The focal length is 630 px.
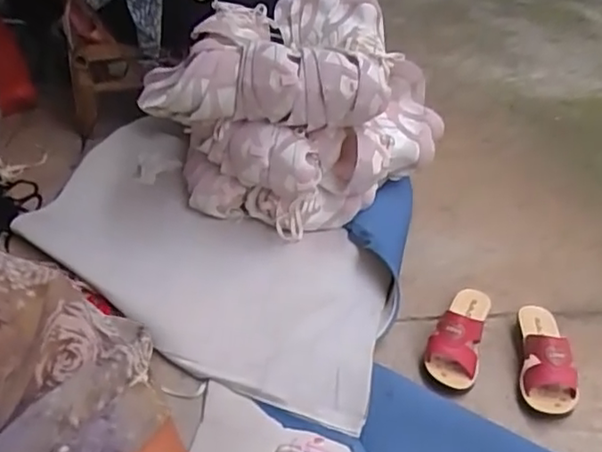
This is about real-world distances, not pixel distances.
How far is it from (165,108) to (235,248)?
1.040 ft

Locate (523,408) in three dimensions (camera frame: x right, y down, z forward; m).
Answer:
(0.342, 0.282, 0.975)

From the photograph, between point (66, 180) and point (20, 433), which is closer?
point (20, 433)

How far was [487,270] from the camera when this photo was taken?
1.252 meters

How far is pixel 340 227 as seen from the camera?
1252 mm

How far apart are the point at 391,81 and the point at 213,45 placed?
0.355 meters

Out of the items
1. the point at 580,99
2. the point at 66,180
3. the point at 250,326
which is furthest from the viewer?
the point at 580,99

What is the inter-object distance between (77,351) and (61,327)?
0.55 inches

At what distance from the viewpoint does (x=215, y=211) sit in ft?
4.218

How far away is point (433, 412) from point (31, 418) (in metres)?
0.771

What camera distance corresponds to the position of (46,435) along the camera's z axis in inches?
9.97

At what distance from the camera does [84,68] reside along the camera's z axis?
1.487m

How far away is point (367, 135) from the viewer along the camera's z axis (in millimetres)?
1233

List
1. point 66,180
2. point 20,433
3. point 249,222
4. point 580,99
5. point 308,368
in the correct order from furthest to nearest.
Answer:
point 580,99
point 66,180
point 249,222
point 308,368
point 20,433

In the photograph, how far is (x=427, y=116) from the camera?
1287 mm

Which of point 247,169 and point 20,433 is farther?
point 247,169

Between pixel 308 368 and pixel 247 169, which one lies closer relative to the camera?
pixel 308 368

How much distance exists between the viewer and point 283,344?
41.71 inches

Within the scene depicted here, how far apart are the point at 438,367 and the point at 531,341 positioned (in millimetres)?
160

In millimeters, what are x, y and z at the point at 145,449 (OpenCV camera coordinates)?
(-66, 95, 269)

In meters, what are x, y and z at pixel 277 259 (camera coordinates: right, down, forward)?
(-0.047, 0.067, 1.263)

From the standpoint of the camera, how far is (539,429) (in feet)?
3.117

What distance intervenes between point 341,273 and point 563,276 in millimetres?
451
